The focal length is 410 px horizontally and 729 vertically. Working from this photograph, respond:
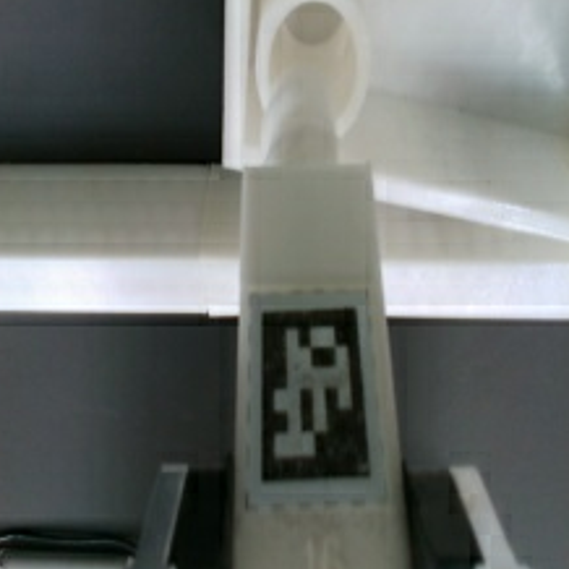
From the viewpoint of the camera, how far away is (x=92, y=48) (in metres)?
0.153

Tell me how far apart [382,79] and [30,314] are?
0.198 meters

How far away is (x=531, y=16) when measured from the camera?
138 mm

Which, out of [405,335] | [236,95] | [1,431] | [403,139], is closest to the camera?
[236,95]

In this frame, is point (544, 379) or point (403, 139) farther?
point (544, 379)

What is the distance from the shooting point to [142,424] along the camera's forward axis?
27.8 centimetres

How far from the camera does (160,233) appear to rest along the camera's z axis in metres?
0.164

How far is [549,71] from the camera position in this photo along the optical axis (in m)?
0.147

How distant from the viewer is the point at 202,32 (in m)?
0.148

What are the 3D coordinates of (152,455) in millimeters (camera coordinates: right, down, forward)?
(-95, 69, 298)

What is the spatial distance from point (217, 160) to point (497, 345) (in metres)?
0.161

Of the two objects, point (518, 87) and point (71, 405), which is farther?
point (71, 405)

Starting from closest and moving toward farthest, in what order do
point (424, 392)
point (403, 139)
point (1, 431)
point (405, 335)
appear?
point (403, 139), point (405, 335), point (424, 392), point (1, 431)

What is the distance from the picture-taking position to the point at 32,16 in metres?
0.148

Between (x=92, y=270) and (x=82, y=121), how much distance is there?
3.5 cm

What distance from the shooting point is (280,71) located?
130mm

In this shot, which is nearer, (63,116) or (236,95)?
(236,95)

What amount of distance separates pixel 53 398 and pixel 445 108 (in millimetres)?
249

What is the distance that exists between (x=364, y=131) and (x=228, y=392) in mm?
146

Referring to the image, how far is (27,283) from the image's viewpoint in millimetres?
167

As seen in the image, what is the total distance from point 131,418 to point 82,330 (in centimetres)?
5.8

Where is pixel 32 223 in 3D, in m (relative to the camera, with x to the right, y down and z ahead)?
(-0.101, -0.014, 0.167)

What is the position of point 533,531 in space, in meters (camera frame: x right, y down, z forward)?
(0.203, 0.113, 0.337)
